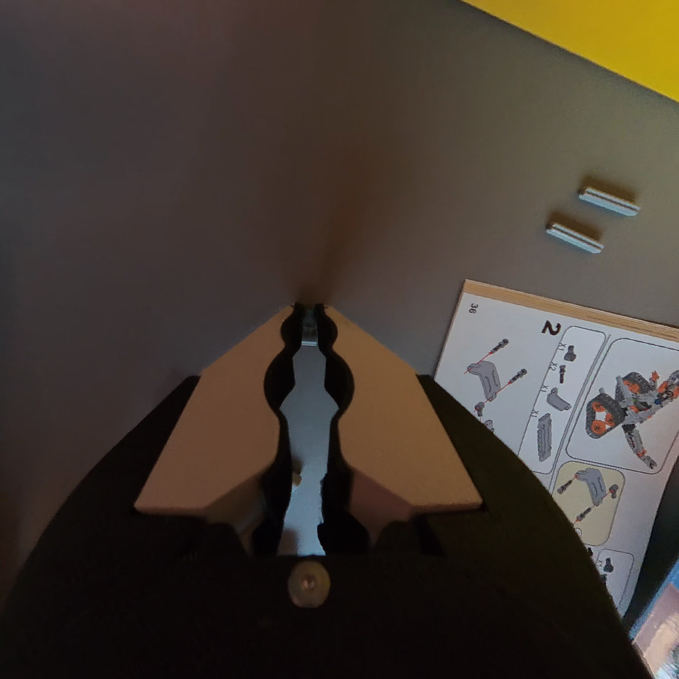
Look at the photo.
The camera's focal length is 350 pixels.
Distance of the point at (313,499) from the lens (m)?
0.181
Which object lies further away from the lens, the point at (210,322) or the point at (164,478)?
point at (210,322)
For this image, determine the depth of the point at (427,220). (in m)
0.147
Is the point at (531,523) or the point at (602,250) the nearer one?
point at (531,523)
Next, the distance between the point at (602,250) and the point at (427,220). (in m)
0.074
